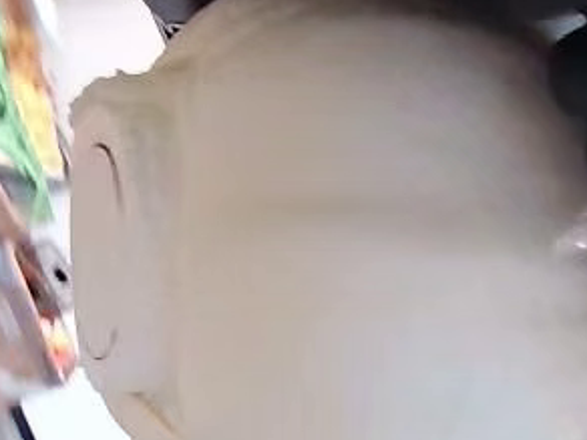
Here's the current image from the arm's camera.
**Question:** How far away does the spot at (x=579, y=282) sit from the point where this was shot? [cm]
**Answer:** Close to 6.8 cm.

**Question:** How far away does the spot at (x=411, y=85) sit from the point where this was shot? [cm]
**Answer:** Close to 7.0 cm.

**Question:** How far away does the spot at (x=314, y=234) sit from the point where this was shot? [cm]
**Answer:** Close to 7.1 cm.

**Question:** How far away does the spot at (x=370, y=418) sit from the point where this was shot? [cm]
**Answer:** Close to 6.8 cm.

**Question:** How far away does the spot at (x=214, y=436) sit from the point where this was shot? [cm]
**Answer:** Close to 7.4 cm.

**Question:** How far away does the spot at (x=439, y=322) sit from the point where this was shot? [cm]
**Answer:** Close to 6.7 cm.

